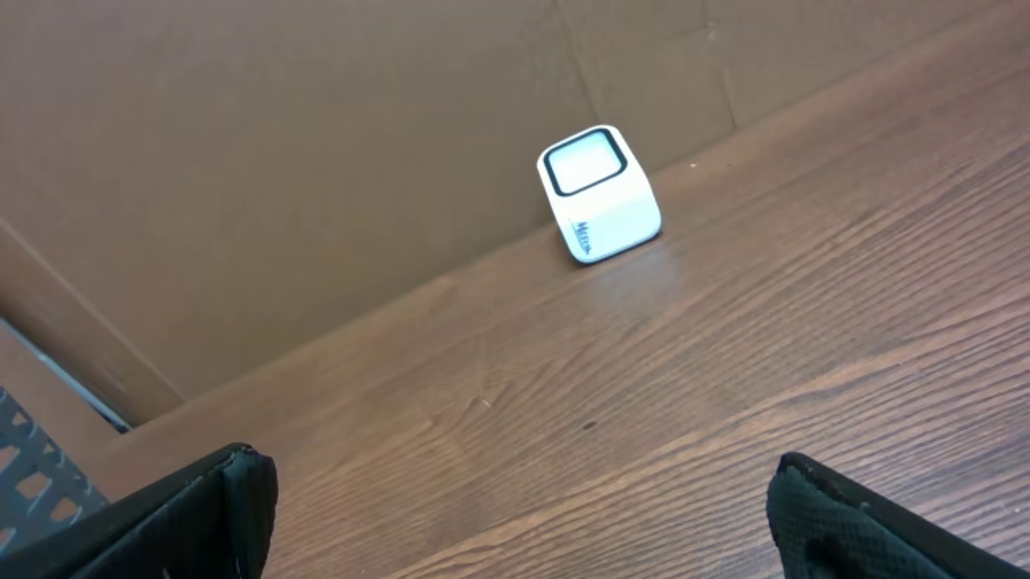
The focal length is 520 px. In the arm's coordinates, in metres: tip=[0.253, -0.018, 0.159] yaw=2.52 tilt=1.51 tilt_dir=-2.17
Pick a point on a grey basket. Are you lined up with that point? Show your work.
Grey basket: at (49, 492)
Where the gripper would land if lowered vertically: below the picture
Gap right in the picture: about -0.280 m
Gap up in the picture: about 0.113 m
Picture right, in the arm's axes = (cos(yaw), sin(yaw)) = (cos(2.52), sin(2.52)) = (-0.813, 0.582)
Picture up, in the arm's axes = (-sin(yaw), cos(yaw)) = (-0.582, -0.813)
Move = gap right * picture right + gap up * picture up = -0.280 * (-0.813, 0.582) + 0.113 * (-0.582, -0.813) = (0.162, -0.255) m
Goal = tip + move = (0.253, -0.018) + (0.162, -0.255) = (0.415, -0.273) m
Length of the move = sqrt(0.162^2 + (-0.255)^2) = 0.302 m
Lined up (within 0.02 m)? 0.302 >= 0.02, so no
